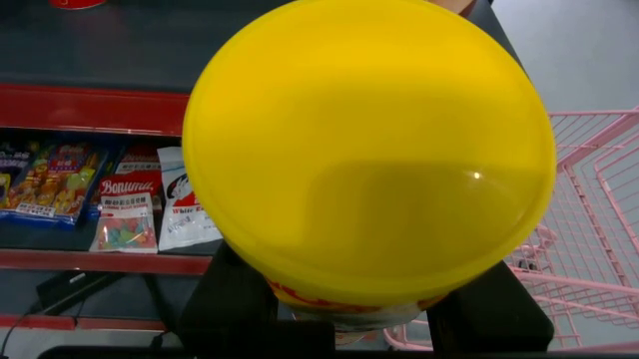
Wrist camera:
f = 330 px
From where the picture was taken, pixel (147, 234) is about 65 cm away.
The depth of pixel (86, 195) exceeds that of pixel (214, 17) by 30 cm.
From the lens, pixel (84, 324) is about 95 cm away.
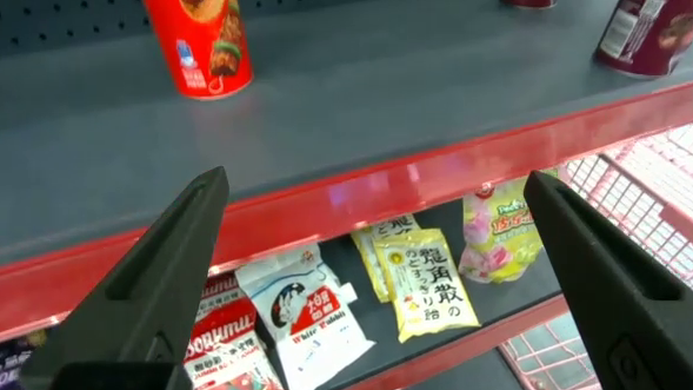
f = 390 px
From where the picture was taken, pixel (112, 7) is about 41 cm away.
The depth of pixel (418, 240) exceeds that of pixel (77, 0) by 30 cm.
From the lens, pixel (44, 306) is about 22 cm away.
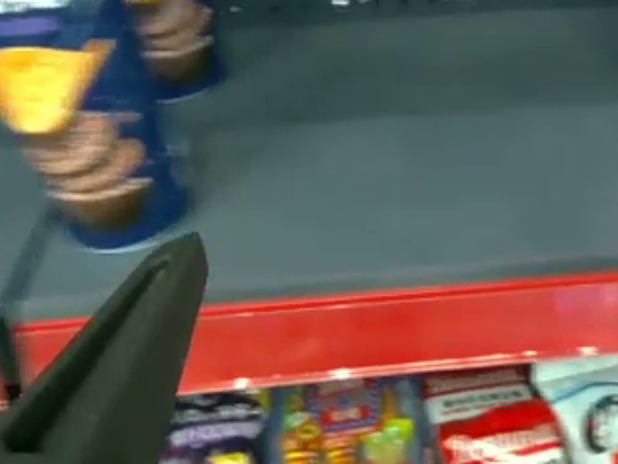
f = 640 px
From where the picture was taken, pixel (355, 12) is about 52 cm away.
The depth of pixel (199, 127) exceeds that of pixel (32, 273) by 9 cm.
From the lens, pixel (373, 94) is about 43 cm away.
